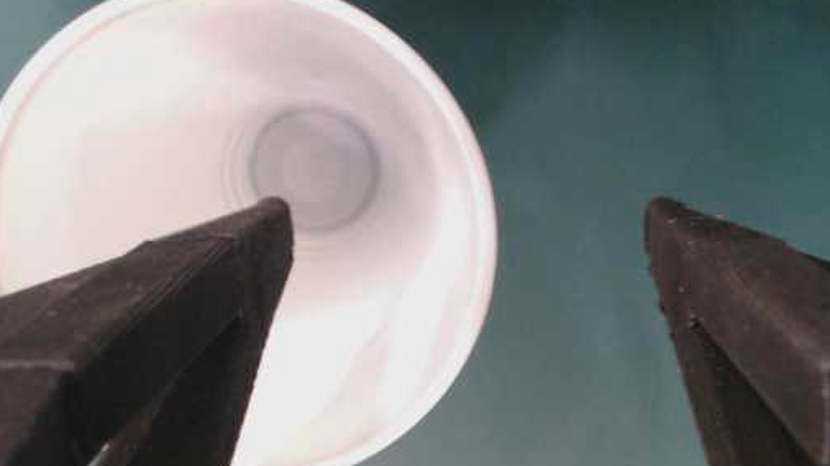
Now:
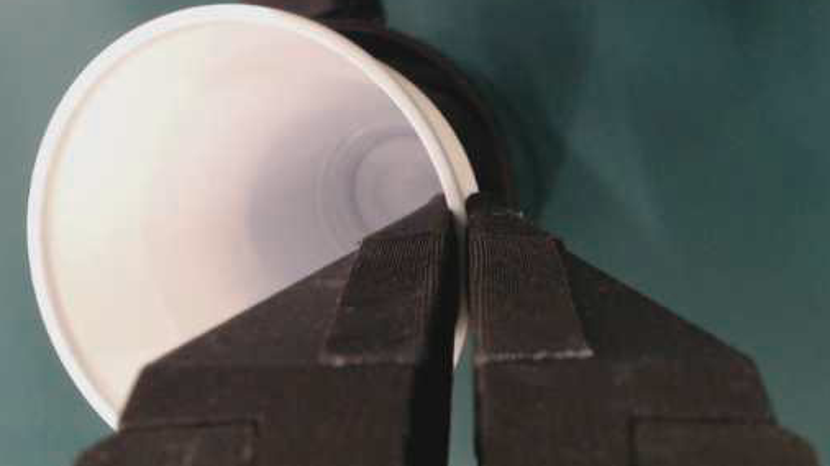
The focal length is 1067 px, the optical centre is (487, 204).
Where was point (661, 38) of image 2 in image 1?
out of view
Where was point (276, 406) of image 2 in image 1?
on the gripper
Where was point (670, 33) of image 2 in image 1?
out of view
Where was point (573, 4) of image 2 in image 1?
out of view
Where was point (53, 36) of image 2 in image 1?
out of view
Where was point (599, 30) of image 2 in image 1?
out of view
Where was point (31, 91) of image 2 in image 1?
out of view
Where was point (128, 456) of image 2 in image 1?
on the gripper
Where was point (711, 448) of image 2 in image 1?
on the gripper
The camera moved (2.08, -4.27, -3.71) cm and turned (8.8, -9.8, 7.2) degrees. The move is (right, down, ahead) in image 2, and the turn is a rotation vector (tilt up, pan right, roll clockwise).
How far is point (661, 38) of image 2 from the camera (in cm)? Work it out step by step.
In image 1: out of view, so can't triangulate
Depth by eye ≈ 26.1 cm
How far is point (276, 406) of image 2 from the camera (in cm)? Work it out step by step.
In image 1: it moves with the camera, so can't triangulate
Depth by eye ≈ 8.3 cm
